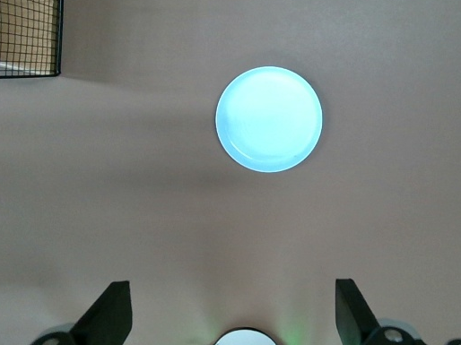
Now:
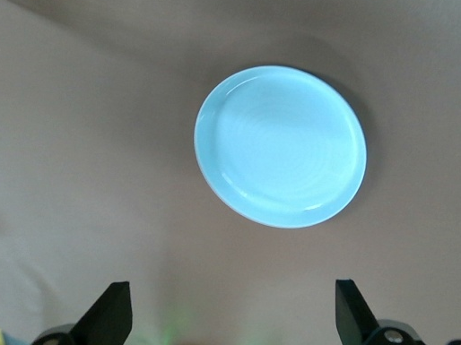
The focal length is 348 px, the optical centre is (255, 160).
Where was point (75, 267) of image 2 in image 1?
hidden
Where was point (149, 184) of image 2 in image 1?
[185, 180]
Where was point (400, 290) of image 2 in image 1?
[370, 192]
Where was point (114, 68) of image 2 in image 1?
[152, 102]
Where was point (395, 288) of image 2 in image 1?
[367, 191]
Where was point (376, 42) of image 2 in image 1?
[308, 44]
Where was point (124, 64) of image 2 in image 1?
[159, 97]
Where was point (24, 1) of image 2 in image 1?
[81, 74]
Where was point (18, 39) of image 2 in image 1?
[74, 102]
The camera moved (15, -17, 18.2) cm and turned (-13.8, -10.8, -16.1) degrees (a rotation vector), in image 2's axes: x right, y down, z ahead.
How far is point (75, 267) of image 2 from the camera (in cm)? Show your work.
In image 1: hidden, so can't triangulate
Depth: about 61.5 cm
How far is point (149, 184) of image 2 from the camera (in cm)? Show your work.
In image 1: (185, 180)
Lens distortion: small
Corrected for the turn = (185, 180) rotated by (13.8, 10.8, 16.1) degrees = (259, 86)
Parallax in x = 259 - 149 = 110 px
Pixels from centre = 259 - 255 = 4 px
Depth = (focal length * move right - pixels from centre * move ahead) / parallax = (348 * 15 - 4 * 18.2) / 110 = (5220 - 72.8) / 110 = 5147.2 / 110 = 46.8 cm
